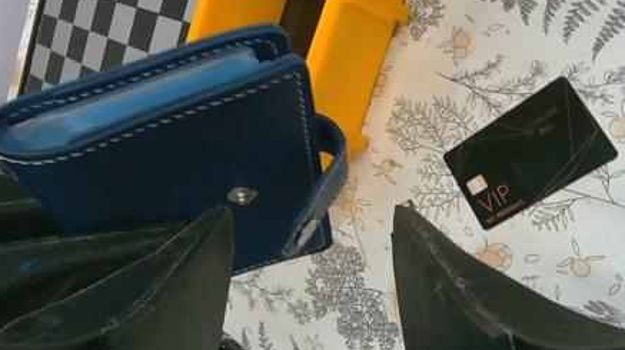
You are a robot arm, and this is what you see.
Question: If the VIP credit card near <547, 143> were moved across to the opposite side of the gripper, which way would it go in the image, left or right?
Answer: left

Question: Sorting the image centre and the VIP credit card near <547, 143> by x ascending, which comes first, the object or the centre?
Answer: the centre

